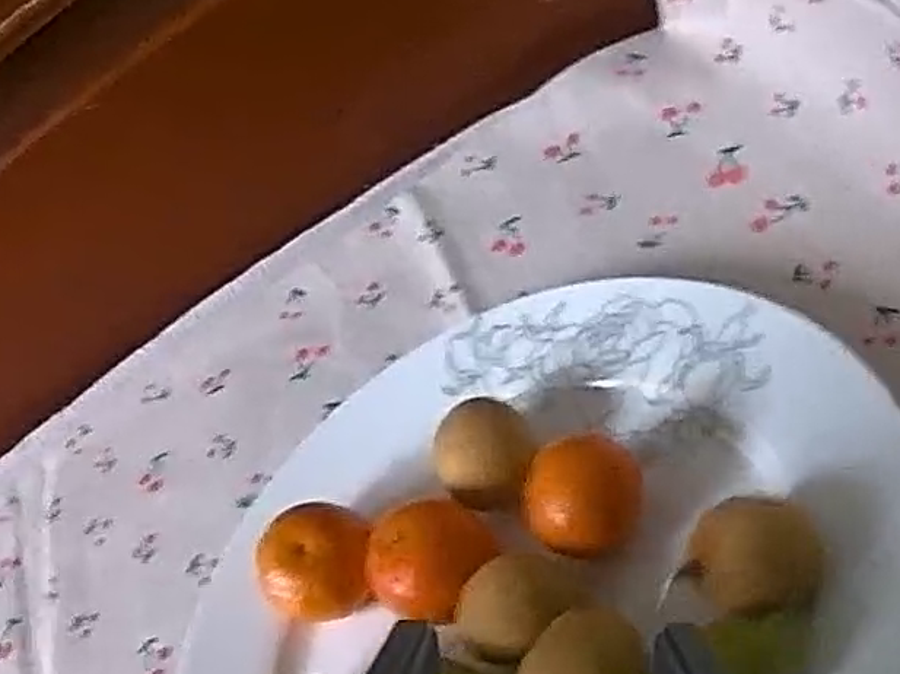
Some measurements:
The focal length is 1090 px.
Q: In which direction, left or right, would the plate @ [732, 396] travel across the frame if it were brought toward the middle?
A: left
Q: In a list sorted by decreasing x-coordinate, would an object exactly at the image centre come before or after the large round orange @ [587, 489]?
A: after
